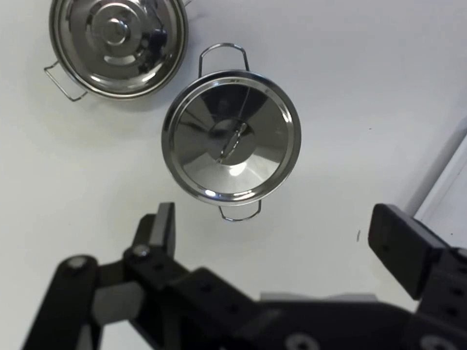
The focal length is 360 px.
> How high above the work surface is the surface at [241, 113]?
roughly 7.4 cm
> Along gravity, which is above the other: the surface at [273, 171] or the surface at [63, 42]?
the surface at [273, 171]
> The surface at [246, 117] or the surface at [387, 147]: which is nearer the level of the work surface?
the surface at [387, 147]
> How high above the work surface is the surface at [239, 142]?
roughly 7.3 cm
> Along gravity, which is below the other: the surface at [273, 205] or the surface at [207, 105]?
the surface at [273, 205]
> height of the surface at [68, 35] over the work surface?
roughly 3.8 cm
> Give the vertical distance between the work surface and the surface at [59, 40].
roughly 3.6 cm
